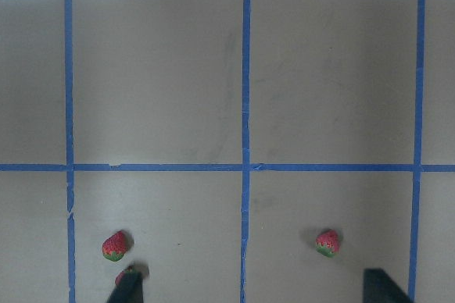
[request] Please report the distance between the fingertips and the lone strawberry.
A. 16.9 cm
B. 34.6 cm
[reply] B
